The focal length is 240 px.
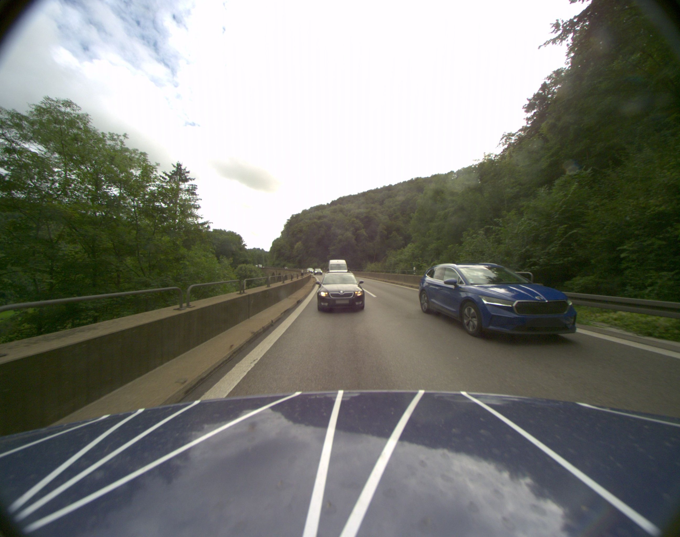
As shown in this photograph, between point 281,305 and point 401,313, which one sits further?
point 281,305

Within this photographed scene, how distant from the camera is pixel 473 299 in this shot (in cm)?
625

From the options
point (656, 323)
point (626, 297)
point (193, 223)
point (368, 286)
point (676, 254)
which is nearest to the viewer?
point (656, 323)

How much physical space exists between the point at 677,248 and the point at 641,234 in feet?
3.18

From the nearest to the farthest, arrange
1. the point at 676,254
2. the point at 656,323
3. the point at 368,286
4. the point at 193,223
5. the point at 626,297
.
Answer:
the point at 656,323, the point at 676,254, the point at 626,297, the point at 193,223, the point at 368,286

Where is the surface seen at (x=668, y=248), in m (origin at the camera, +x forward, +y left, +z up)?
(7.55, -10.36, 0.71)

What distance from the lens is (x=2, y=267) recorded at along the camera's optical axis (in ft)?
31.5

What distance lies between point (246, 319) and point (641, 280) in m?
12.6

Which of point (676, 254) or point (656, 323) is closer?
point (656, 323)

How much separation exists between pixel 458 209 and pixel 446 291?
24810mm

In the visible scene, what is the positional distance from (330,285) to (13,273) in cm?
1392

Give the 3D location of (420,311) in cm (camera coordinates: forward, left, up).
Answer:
(899, -300, -152)

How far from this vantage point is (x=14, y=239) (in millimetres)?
10180

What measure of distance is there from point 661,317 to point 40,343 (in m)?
21.2

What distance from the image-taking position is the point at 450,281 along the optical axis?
8.53 metres

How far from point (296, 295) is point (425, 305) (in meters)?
7.92

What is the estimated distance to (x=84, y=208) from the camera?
9.10 m

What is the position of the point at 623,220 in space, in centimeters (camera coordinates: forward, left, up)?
(808, -956, 173)

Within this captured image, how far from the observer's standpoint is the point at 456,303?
635 cm

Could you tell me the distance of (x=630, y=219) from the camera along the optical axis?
7.79 meters

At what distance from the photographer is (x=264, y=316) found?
7.93m

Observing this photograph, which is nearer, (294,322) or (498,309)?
(498,309)

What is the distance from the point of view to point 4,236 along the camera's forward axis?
31.0 feet
